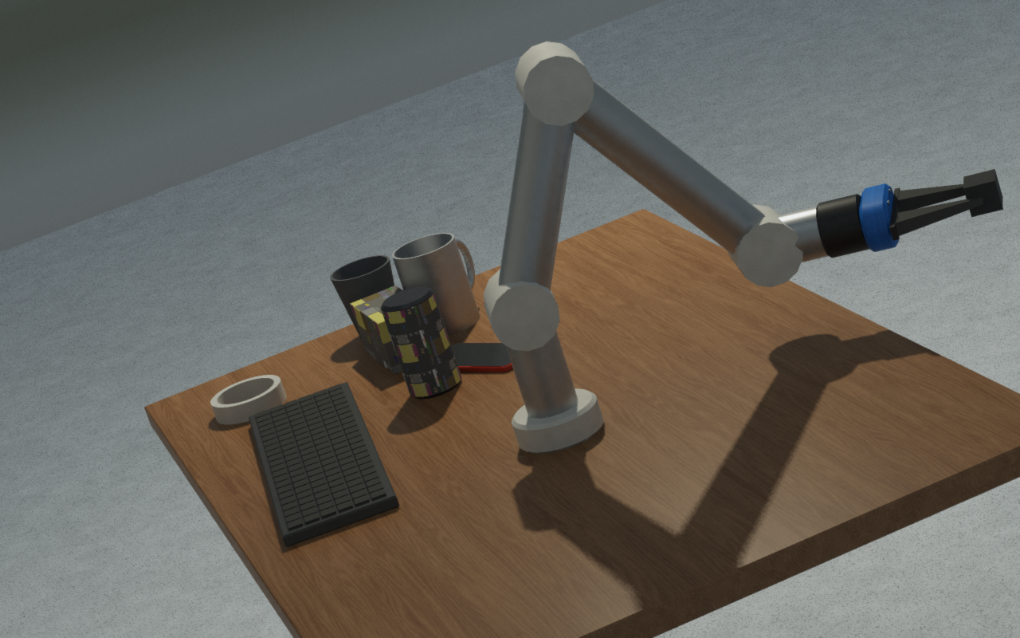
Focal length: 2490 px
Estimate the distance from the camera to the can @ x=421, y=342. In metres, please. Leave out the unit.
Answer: 2.96
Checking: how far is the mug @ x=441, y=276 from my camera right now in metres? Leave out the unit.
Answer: 3.17
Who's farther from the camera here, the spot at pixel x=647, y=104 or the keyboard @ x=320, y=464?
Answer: spot at pixel x=647, y=104
